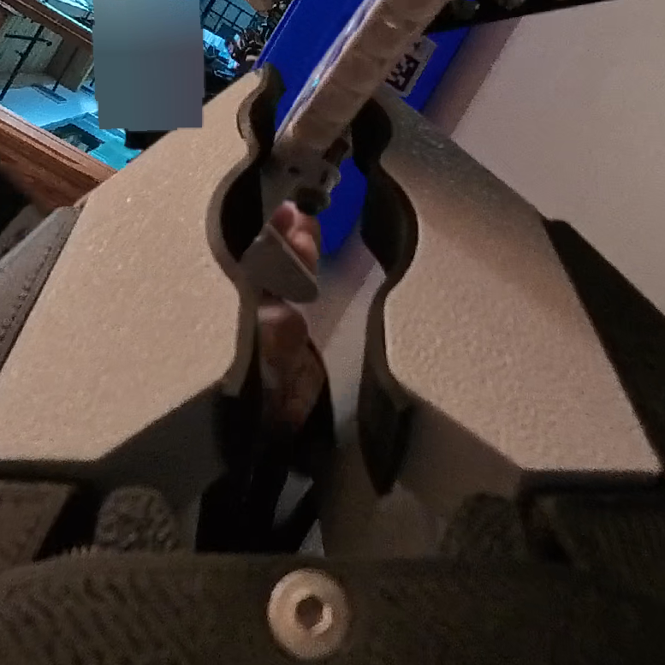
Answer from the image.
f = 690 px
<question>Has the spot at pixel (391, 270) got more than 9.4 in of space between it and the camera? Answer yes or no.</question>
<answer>no</answer>
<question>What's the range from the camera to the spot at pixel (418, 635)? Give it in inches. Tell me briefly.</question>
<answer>The depth of the spot at pixel (418, 635) is 2 in.</answer>
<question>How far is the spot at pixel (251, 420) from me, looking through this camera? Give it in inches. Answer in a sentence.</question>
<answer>Measured from the camera, the spot at pixel (251, 420) is 3 in away.</answer>
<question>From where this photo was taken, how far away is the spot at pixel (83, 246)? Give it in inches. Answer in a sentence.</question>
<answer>Along the camera's viewing axis, the spot at pixel (83, 246) is 3 in out.</answer>
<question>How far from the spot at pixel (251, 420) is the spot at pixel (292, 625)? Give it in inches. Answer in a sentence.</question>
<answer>The vector from the spot at pixel (292, 625) to the spot at pixel (251, 420) has a length of 1 in.</answer>
